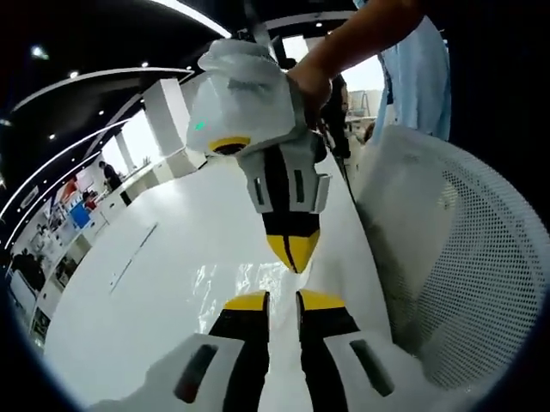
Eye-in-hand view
**Could you tell me how far apart point (349, 240) and point (420, 225) really are? A rough figure will do. Reply in plain English.**
Point (349, 240) and point (420, 225) are 12 centimeters apart.

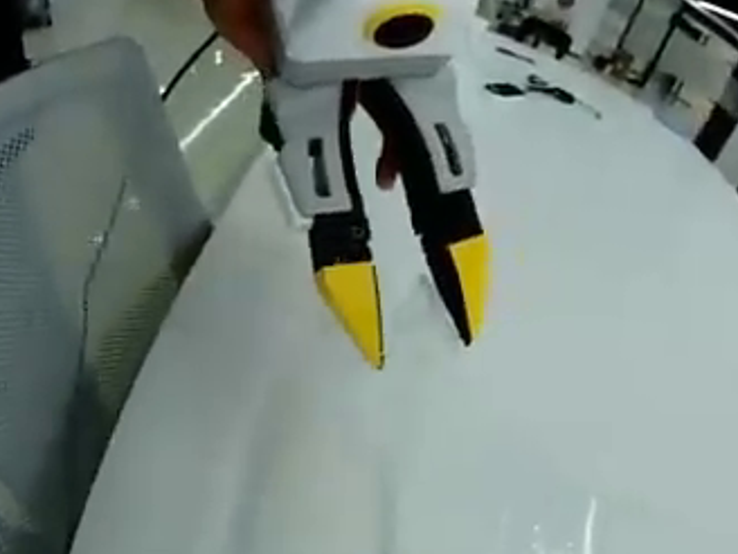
**Could you tell me how far apart point (500, 278) and point (565, 343) really are? A rough figure will do. Reply in plain English.**
Point (500, 278) and point (565, 343) are 8 centimeters apart.

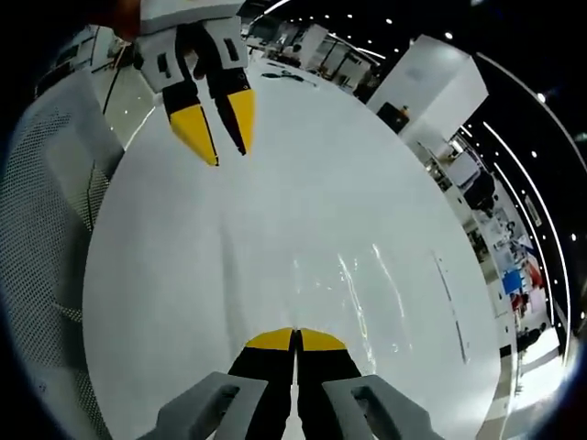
**Could you tell me how far apart point (304, 318) and point (212, 204) really are? A rough figure will do. Reply in plain English.**
Point (304, 318) and point (212, 204) are 15 centimeters apart.

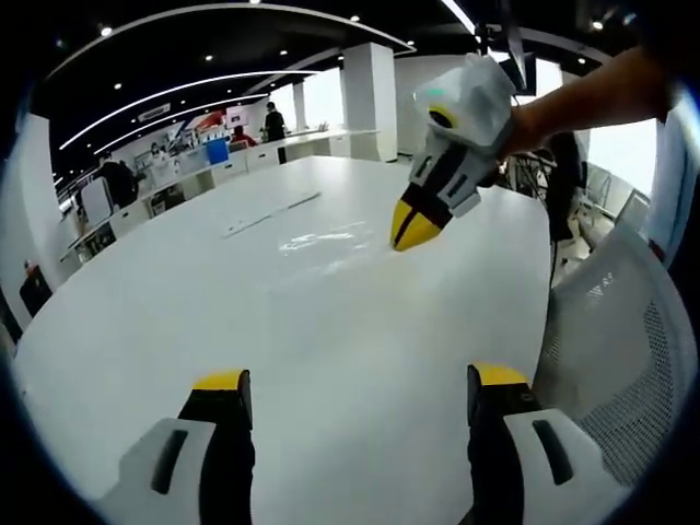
**Could you tell me how far apart point (368, 84) and point (381, 450) really are? A rough figure will do. Reply in plain English.**
Point (368, 84) and point (381, 450) are 490 centimeters apart.

